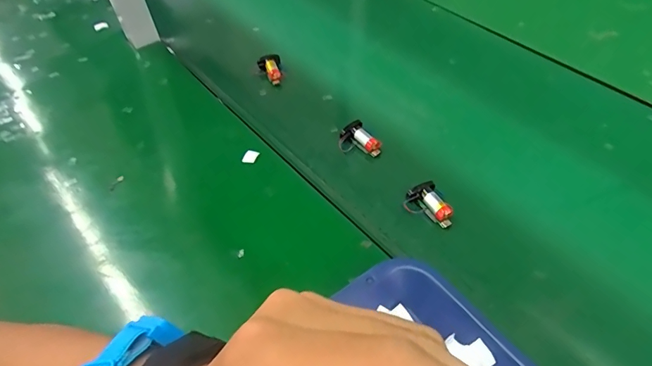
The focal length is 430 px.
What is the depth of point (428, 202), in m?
0.434
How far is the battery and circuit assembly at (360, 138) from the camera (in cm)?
51.1
